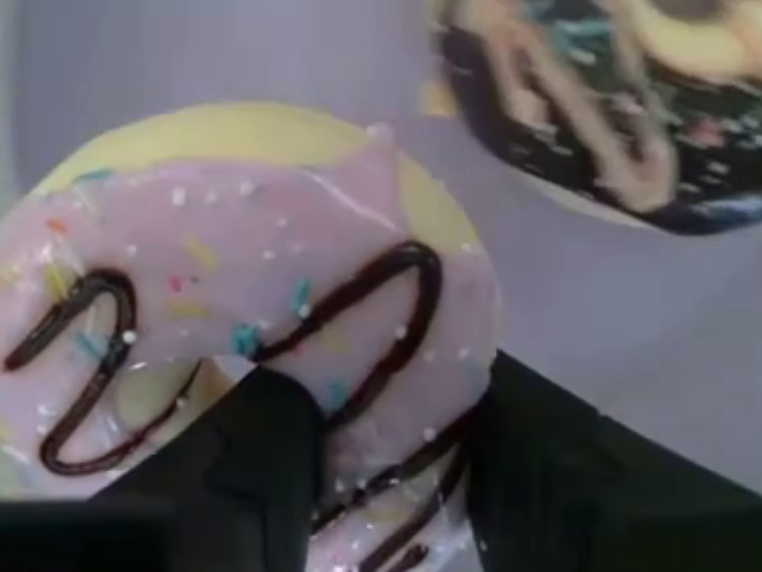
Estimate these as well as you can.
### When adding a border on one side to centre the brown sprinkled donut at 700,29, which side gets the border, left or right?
right

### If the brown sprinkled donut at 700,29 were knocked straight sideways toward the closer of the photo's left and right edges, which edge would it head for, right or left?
right

